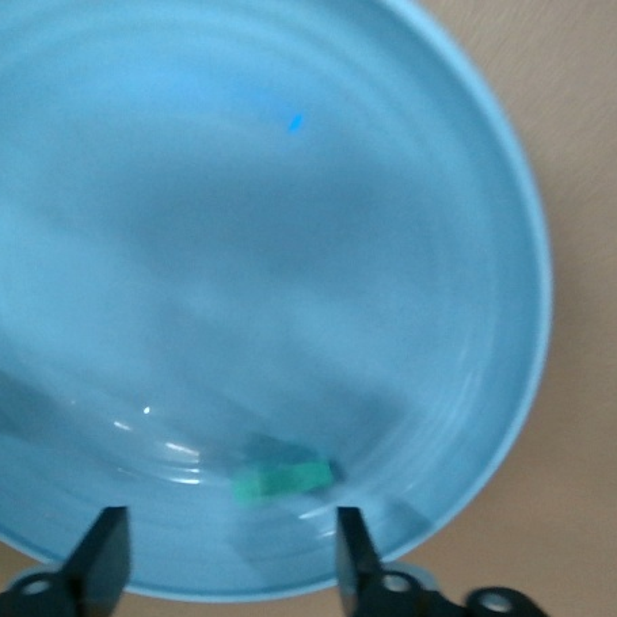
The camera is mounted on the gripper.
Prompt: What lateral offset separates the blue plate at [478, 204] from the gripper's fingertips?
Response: 2.4 inches to the right

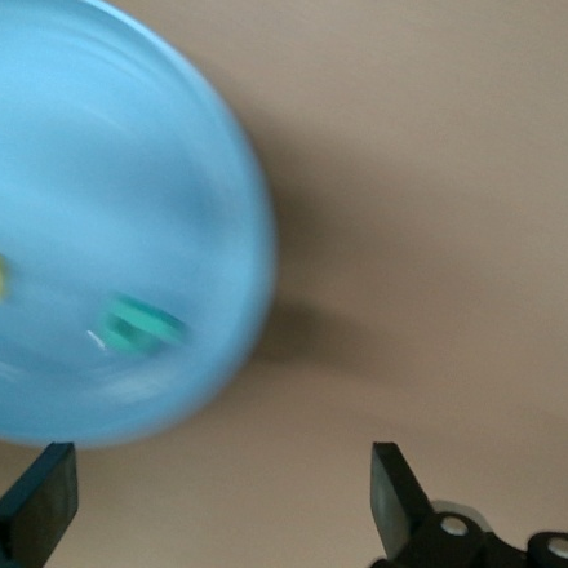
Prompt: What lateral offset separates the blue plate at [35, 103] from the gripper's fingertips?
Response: 3.1 inches to the left

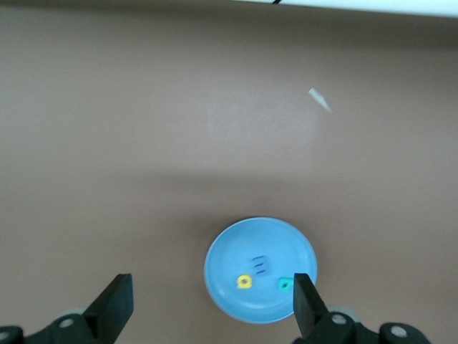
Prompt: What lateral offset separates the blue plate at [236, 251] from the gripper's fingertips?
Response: 0.8 inches to the right

